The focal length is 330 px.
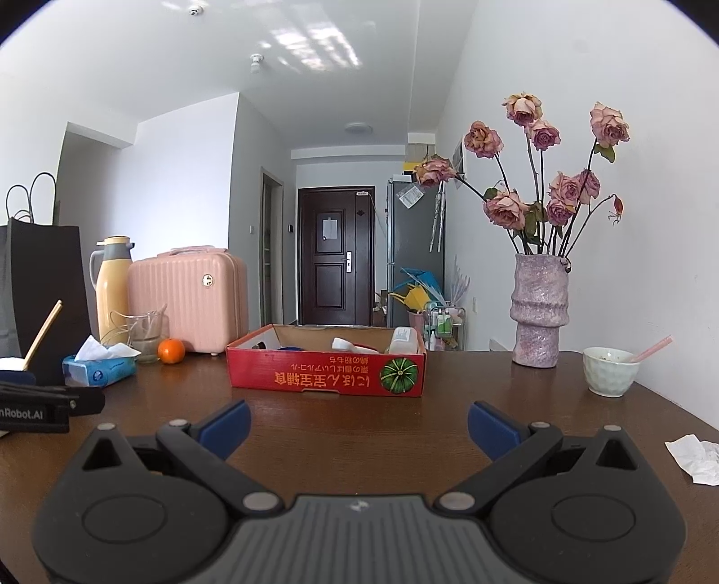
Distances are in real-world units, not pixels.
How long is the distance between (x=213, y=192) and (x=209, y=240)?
45.2cm

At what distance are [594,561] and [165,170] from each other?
371.7cm

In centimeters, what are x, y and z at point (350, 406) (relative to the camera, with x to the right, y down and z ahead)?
(-1.5, 12.1, 48.3)

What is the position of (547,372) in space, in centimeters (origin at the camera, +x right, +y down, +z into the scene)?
(39.1, 10.0, 61.9)

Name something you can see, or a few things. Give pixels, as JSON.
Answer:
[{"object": "white bottle", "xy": [402, 339]}]

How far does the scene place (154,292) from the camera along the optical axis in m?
0.692

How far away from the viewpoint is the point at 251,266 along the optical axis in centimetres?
345.1

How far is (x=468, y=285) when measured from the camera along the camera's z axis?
217.4 cm

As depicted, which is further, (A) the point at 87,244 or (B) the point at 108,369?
(A) the point at 87,244

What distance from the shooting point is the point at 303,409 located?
46.9cm

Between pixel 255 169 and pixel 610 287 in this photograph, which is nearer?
pixel 610 287

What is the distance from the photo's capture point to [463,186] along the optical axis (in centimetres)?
221.2

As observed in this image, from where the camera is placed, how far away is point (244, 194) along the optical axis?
10.085ft

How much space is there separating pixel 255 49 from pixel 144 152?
1.731 m

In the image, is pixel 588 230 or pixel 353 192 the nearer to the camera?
pixel 588 230

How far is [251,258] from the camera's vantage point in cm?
344.4

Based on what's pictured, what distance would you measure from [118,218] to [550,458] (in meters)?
4.025

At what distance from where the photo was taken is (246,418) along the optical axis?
119mm
